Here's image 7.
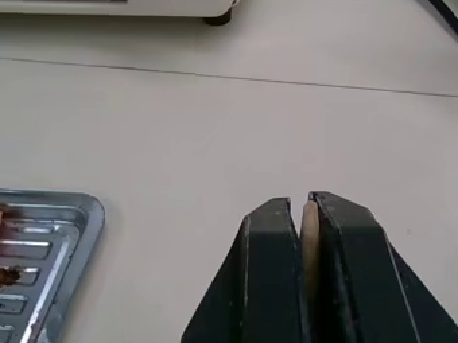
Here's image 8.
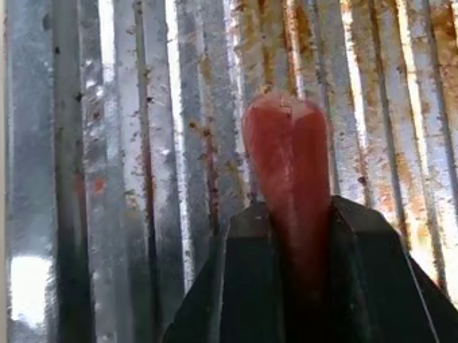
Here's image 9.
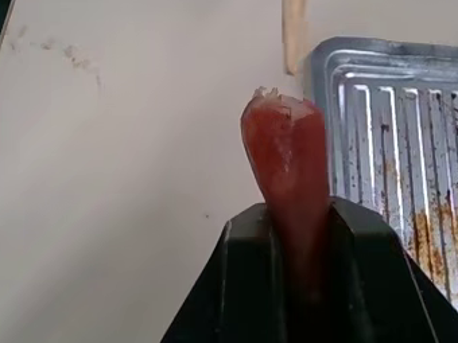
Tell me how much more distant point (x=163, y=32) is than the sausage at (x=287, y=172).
roughly 7.2 inches
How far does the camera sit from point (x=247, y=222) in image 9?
roughly 3.2 inches
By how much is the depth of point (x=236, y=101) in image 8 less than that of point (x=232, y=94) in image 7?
7.6 inches
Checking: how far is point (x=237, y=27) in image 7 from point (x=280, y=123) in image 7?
roughly 3.8 inches
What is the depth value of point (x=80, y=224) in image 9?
roughly 9.0 inches
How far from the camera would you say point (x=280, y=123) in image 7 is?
roughly 11.4 inches
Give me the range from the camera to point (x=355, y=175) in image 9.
roughly 9.4 inches
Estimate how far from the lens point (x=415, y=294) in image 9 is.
roughly 2.6 inches
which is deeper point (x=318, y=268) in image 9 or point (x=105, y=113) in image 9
point (x=105, y=113) in image 9
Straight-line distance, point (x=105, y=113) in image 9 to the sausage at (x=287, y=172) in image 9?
roughly 7.1 inches
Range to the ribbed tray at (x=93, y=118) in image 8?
roughly 4.6 inches
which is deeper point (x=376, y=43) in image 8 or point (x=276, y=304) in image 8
point (x=376, y=43) in image 8
